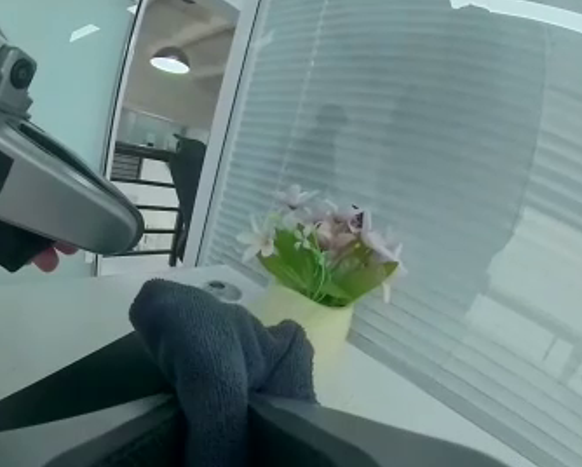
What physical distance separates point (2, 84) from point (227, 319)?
171 millimetres

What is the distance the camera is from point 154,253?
1.923m

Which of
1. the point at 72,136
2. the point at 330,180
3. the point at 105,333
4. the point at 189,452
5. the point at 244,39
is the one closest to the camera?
the point at 189,452

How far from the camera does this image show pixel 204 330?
0.298ft

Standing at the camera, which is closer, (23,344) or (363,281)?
(23,344)

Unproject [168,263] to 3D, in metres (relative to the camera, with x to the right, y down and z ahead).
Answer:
(-1.055, 0.258, 2.092)

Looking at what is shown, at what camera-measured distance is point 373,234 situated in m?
0.302

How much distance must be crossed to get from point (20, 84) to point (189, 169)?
64.07 inches

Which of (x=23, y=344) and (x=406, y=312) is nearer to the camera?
(x=23, y=344)

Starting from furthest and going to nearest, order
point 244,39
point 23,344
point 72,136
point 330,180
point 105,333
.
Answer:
1. point 72,136
2. point 244,39
3. point 330,180
4. point 105,333
5. point 23,344

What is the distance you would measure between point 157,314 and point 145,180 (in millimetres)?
1824

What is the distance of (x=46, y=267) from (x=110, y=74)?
1.394 m

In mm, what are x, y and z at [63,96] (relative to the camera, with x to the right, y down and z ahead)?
(-971, -668, 840)

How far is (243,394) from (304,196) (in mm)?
290

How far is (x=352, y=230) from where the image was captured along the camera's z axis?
31.6 cm

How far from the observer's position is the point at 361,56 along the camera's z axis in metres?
0.417

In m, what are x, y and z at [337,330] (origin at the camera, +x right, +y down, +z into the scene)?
(0.059, 0.114, 0.311)

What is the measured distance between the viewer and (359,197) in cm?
42.9

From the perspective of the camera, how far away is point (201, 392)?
77 mm

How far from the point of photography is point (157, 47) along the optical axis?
7.540 feet

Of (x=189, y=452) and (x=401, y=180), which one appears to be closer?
(x=189, y=452)

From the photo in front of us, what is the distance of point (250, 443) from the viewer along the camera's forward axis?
7.7 centimetres

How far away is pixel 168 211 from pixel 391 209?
1.830m
